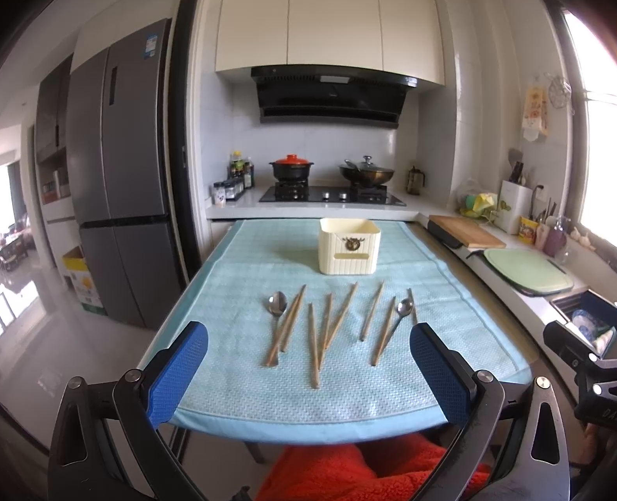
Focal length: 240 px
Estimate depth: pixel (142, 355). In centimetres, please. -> around 115.8cm
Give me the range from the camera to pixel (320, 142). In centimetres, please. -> around 148.8cm
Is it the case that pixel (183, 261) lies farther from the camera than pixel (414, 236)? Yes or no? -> yes
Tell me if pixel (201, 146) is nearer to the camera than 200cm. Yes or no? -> yes
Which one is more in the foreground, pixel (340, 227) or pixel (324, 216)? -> pixel (340, 227)
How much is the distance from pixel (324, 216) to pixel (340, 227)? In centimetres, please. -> around 37.3cm
